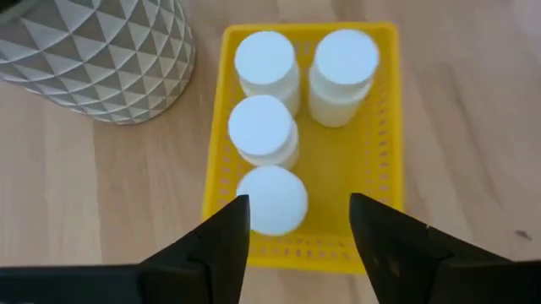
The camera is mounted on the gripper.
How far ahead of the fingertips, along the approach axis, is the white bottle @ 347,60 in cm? I'd say 7 centimetres.
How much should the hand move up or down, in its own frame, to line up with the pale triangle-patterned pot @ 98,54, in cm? Shift 6 centimetres up.
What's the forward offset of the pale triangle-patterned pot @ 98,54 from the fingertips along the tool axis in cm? Around 7 centimetres to go.
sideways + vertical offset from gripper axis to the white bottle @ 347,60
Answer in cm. Move the gripper 3 centimetres to the right and 5 centimetres up.
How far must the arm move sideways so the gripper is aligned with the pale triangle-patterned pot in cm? Approximately 11 centimetres to the left.
